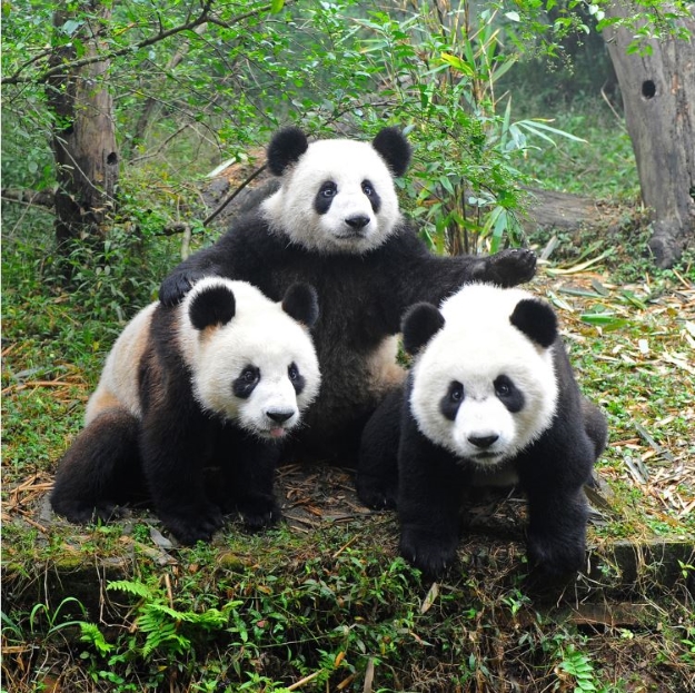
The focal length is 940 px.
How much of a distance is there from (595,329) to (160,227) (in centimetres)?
325

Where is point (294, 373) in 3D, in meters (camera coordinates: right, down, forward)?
(-0.24, 0.12, 4.23)

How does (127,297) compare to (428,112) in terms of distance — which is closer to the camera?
(428,112)

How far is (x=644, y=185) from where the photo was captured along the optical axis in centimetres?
855

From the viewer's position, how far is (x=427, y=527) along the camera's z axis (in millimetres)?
4098

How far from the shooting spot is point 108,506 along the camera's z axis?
4.52 m

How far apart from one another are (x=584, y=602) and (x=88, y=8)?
4521 millimetres

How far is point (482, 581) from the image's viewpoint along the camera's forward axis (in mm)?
4168

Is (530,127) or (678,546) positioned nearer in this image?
(678,546)

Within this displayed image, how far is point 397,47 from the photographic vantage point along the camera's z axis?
18.1 ft

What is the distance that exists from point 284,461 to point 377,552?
1.21 metres

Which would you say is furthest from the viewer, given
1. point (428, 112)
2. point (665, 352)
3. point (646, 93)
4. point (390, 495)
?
point (646, 93)

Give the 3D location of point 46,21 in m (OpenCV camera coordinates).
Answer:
(-1.79, -1.93, 5.60)

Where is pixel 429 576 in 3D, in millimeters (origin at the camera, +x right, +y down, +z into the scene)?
(358, 1002, 4109)

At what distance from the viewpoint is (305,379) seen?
4297 millimetres

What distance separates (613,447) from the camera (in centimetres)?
550

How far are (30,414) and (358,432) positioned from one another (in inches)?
80.7

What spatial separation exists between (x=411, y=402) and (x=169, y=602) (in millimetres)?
1319

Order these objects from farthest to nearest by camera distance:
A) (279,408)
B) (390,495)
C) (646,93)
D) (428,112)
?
(646,93), (428,112), (390,495), (279,408)

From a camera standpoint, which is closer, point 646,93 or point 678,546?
point 678,546

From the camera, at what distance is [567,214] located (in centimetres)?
891

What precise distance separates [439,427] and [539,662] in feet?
3.94

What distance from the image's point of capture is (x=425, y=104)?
5.71m
